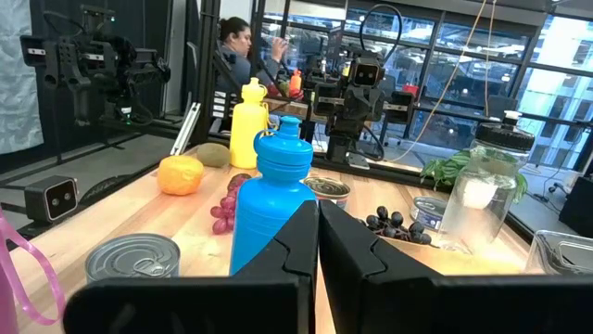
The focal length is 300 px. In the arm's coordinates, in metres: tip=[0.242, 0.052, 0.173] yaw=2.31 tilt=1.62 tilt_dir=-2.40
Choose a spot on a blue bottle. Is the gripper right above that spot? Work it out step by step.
Blue bottle: at (272, 195)
Where the gripper would land: below the image
Gap right in the image ≈ -0.022 m
Gap up in the image ≈ 0.113 m
Image right, in the arm's axes = (cos(yaw), sin(yaw)) = (cos(2.31), sin(2.31)) = (-0.674, 0.739)
Image up, in the arm's axes = (-sin(yaw), cos(yaw)) = (-0.739, -0.674)
Move = gap right * image right + gap up * image up = -0.022 * (-0.674, 0.739) + 0.113 * (-0.739, -0.674) = (-0.069, -0.092) m
New position = tip + move = (0.242, 0.052) + (-0.069, -0.092) = (0.173, -0.040) m
Distance to move = sqrt((-0.069)^2 + (-0.092)^2) = 0.115 m
Lined up (within 0.02 m)? 0.115 >= 0.02, so no
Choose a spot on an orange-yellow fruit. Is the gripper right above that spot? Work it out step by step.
Orange-yellow fruit: at (180, 173)
Where the gripper would land: below the image
Gap right in the image ≈ -0.180 m
Gap up in the image ≈ 0.365 m
Image right, in the arm's axes = (cos(yaw), sin(yaw)) = (cos(2.31), sin(2.31)) = (-0.674, 0.739)
Image up, in the arm's axes = (-sin(yaw), cos(yaw)) = (-0.739, -0.674)
Move = gap right * image right + gap up * image up = -0.180 * (-0.674, 0.739) + 0.365 * (-0.739, -0.674) = (-0.148, -0.379) m
New position = tip + move = (0.242, 0.052) + (-0.148, -0.379) = (0.094, -0.327) m
Distance to move = sqrt((-0.148)^2 + (-0.379)^2) = 0.407 m
Lined up (within 0.02 m)? 0.407 >= 0.02, so no
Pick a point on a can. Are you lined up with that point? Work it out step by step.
Can: at (136, 255)
Where the gripper would land: below the image
Gap right in the image ≈ -0.155 m
Gap up in the image ≈ 0.167 m
Image right, in the arm's axes = (cos(yaw), sin(yaw)) = (cos(2.31), sin(2.31)) = (-0.674, 0.739)
Image up, in the arm's axes = (-sin(yaw), cos(yaw)) = (-0.739, -0.674)
Move = gap right * image right + gap up * image up = -0.155 * (-0.674, 0.739) + 0.167 * (-0.739, -0.674) = (-0.019, -0.227) m
New position = tip + move = (0.242, 0.052) + (-0.019, -0.227) = (0.223, -0.175) m
Distance to move = sqrt((-0.019)^2 + (-0.227)^2) = 0.228 m
Lined up (within 0.02 m)? 0.228 >= 0.02, so no
